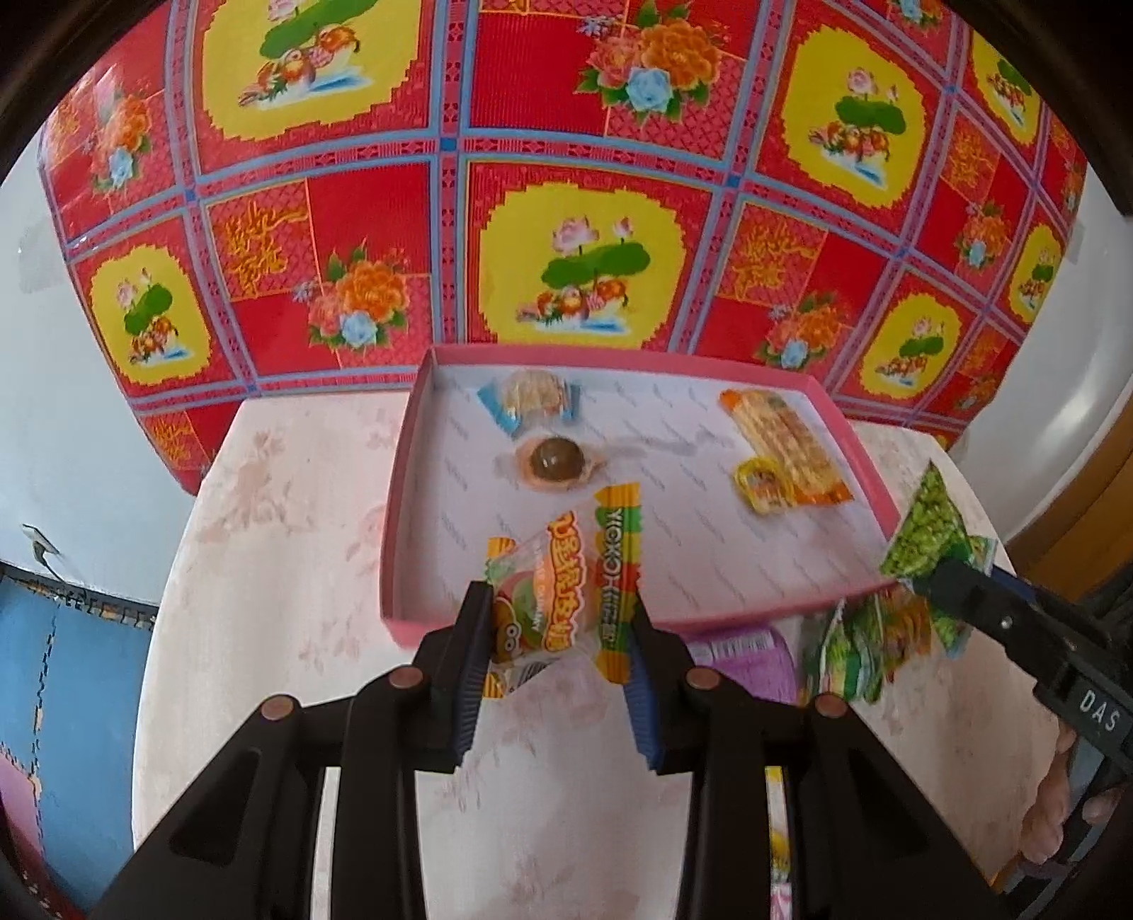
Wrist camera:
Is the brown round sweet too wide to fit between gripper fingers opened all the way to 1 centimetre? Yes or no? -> yes
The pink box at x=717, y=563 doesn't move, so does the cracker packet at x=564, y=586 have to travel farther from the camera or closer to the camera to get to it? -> farther
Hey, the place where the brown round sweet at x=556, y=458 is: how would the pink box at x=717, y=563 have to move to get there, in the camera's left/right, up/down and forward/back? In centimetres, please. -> 8.3 centimetres left / 5.4 centimetres up / 1.5 centimetres forward
